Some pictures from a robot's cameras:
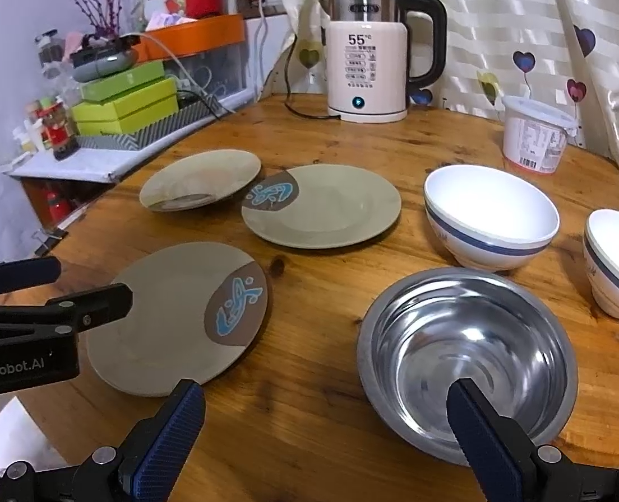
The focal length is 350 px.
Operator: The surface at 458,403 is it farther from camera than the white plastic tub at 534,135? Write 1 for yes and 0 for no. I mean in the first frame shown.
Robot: 0
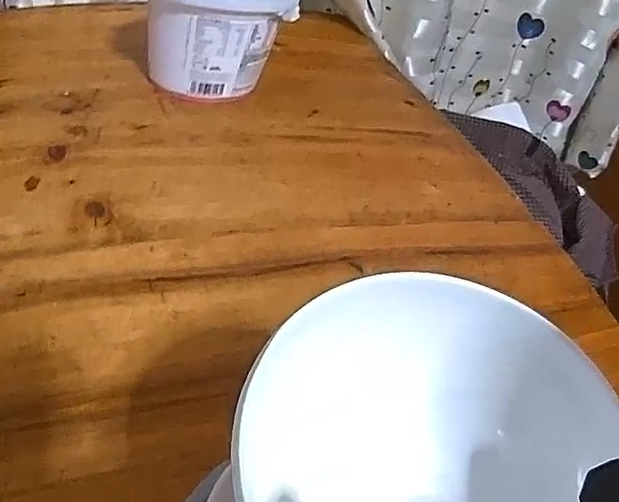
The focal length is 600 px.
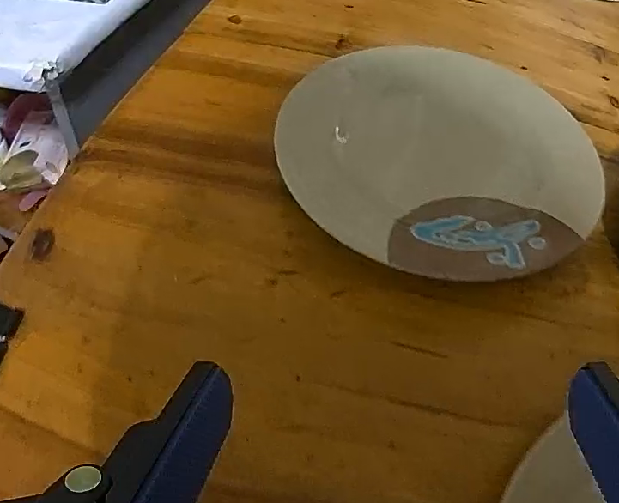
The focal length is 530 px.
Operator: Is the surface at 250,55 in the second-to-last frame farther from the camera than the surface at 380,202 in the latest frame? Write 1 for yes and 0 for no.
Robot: 1
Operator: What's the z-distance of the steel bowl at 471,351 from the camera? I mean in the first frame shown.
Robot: around 7.9 inches
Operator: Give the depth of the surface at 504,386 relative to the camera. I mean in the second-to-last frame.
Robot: around 6.5 inches
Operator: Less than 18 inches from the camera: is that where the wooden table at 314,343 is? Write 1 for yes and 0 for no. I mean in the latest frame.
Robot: 1
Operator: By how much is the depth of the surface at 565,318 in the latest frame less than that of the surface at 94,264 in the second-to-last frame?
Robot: 4.0 inches
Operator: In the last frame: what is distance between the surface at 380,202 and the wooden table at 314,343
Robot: around 2.5 inches
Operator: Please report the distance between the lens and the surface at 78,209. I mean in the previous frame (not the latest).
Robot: around 12.7 inches
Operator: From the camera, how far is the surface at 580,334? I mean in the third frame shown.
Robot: around 7.4 inches
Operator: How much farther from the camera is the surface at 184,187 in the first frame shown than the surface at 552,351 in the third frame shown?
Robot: 8.4 inches
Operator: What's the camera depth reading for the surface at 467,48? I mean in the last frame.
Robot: around 12.0 inches
